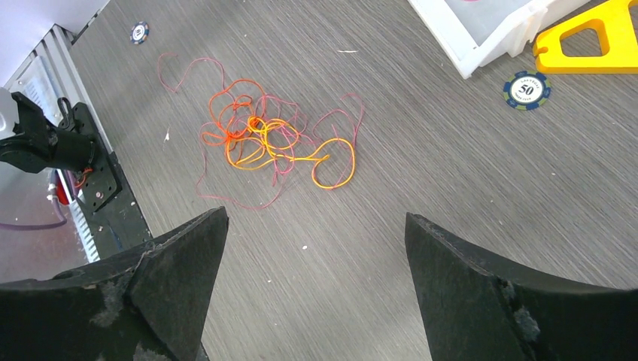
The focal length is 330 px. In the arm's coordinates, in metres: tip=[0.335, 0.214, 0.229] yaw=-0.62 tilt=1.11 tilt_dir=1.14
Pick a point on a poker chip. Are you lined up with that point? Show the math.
Poker chip: pixel (528, 86)
Going straight down, the gripper lands at: (389, 233)
Gap right in the picture ≈ 0.143 m
Gap up in the picture ≈ 0.139 m
Picture right, in the arm's axes = (cos(yaw), sin(yaw)) = (cos(-0.62), sin(-0.62)) = (0.814, -0.581)
Picture up, in the arm's axes = (-sin(yaw), cos(yaw)) = (0.581, 0.814)
Move = gap right × picture right + gap up × picture up = 0.143 × (0.814, -0.581) + 0.139 × (0.581, 0.814) = (0.197, 0.030) m
Goal = tip + move = (0.335, 0.214) + (0.197, 0.030) = (0.532, 0.244) m
Length of the move = √(0.197² + 0.030²) = 0.199 m
Lined up (within 0.02 m)? 0.199 ≥ 0.02, so no
